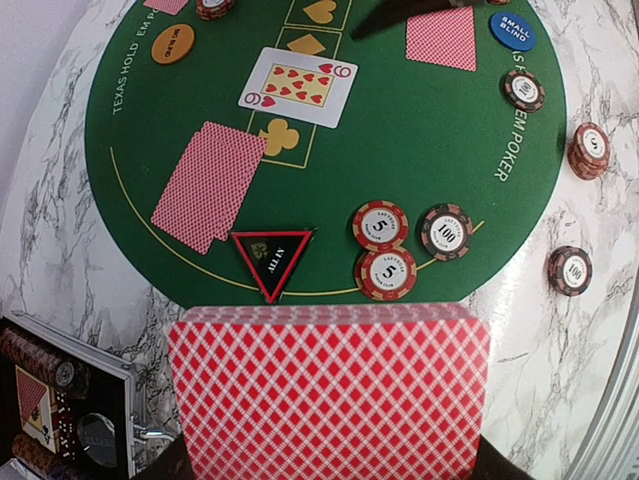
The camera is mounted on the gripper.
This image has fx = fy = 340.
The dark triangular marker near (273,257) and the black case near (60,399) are 28.0 cm apart.
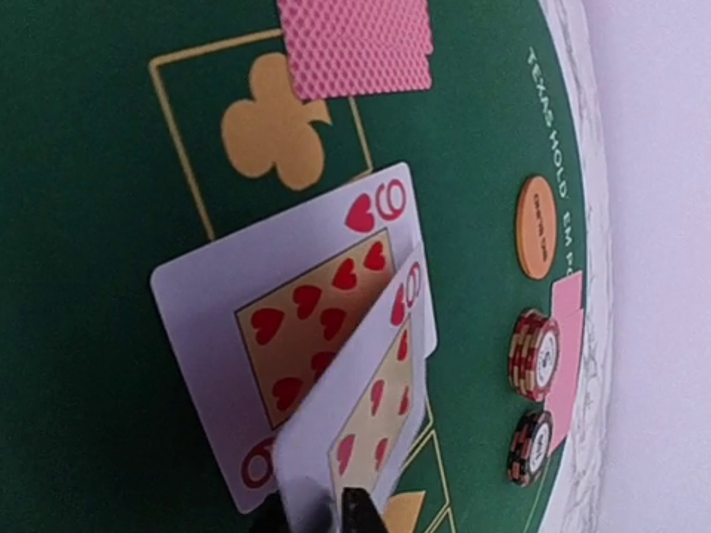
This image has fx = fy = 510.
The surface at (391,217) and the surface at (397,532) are 10.9 cm apart.
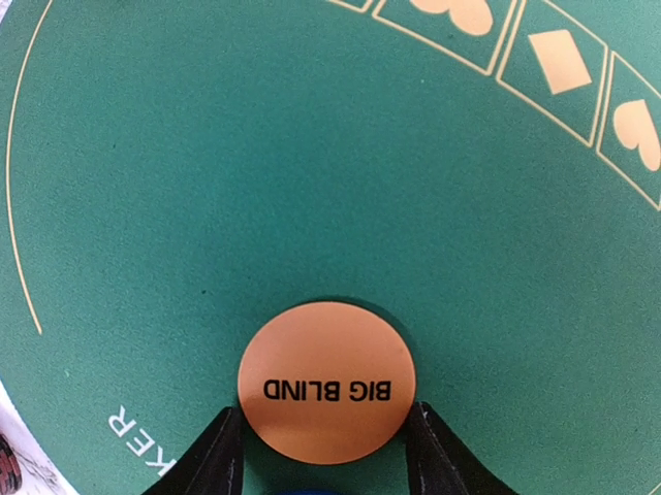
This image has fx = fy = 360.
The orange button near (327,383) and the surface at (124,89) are 11.1 cm apart.
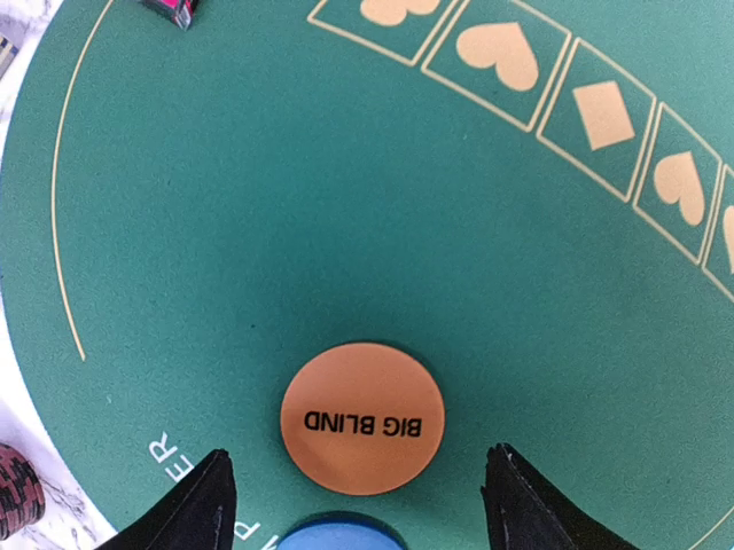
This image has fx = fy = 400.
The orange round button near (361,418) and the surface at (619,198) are 11.6 cm apart.
